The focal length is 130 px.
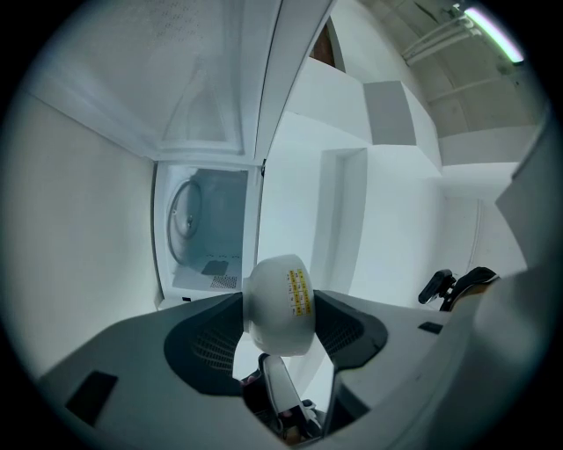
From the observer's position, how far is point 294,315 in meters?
0.077

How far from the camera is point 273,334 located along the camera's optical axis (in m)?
0.076

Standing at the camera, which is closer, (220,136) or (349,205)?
(220,136)

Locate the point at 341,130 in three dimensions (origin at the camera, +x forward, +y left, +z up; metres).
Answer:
(0.403, -0.224, 0.348)

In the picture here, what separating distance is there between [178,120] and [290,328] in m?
0.231

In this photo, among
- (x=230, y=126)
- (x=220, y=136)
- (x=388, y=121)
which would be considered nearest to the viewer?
(x=230, y=126)

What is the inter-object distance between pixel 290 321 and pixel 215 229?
0.483m

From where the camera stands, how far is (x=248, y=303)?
87 millimetres

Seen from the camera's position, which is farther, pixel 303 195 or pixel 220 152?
pixel 303 195

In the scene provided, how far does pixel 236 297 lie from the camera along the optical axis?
8.2cm

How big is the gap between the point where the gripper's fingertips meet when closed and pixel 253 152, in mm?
188

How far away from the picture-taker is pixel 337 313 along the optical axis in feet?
0.199

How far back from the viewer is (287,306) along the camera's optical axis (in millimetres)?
79

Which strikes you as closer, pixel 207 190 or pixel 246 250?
pixel 246 250

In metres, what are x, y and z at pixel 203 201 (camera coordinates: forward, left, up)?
(0.435, 0.278, 0.083)

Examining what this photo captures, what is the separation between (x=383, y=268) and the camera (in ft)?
2.025

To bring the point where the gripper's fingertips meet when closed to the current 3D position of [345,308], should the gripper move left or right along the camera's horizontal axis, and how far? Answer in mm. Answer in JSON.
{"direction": "right", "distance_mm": 26}

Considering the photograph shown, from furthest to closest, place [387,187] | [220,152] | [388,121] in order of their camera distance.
[387,187], [388,121], [220,152]

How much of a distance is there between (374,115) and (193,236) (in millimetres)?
888

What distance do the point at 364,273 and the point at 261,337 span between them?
2.193 feet

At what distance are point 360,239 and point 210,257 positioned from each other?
2.002 feet

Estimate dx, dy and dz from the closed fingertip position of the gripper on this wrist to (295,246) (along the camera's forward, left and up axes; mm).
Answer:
(508, -59, -50)

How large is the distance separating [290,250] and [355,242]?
30.3 centimetres

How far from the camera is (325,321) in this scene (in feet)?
0.230

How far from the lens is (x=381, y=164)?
512 millimetres

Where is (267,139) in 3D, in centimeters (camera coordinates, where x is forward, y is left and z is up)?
(14.7, 1.6, 10.6)

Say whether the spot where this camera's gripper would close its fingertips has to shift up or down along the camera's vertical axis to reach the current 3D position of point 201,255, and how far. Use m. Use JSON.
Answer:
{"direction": "down", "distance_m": 0.059}
